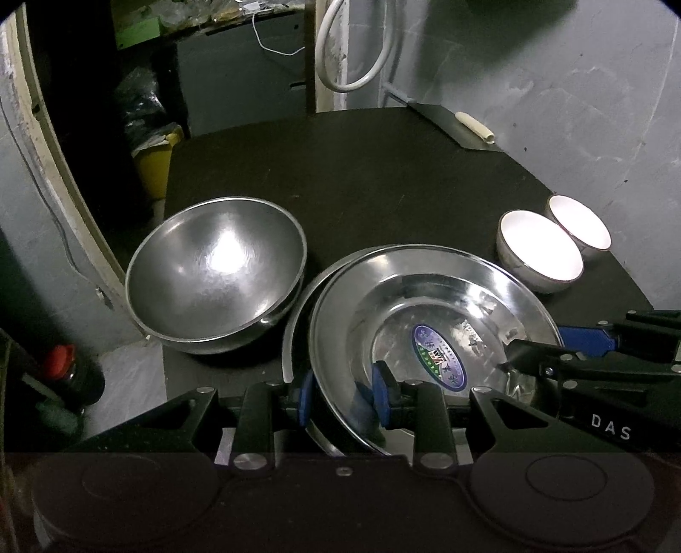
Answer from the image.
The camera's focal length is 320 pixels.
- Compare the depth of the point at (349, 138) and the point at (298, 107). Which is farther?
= point at (298, 107)
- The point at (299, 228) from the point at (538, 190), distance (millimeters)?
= 348
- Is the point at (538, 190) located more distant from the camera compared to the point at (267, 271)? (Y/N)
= Y
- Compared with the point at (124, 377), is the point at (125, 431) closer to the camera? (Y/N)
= Y
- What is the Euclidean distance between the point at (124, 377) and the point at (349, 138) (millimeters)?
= 1094
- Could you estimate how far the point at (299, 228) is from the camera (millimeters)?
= 211
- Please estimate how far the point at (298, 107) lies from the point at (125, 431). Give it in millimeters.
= 1201
